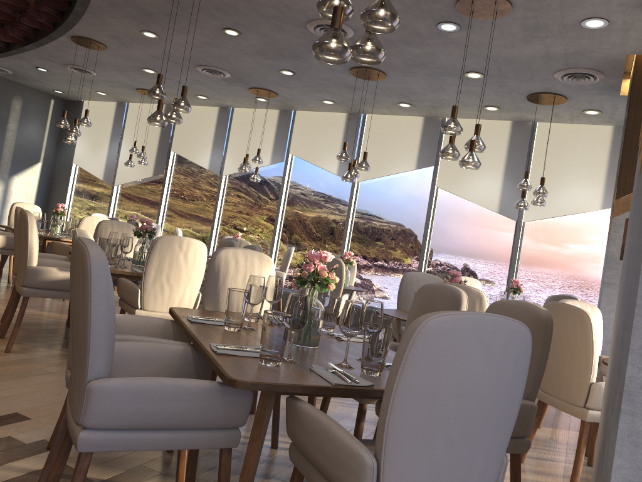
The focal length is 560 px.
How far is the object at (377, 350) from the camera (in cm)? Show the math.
Endpoints: (384, 316), (374, 376)
Physical size: about 22.1 cm
Size in pixels = sqrt((384 - 374)^2 + (376 - 316)^2) = 61 px
Depth = focal length * physical size / size in pixels = 560 * 22.1 / 61 = 202.9 cm
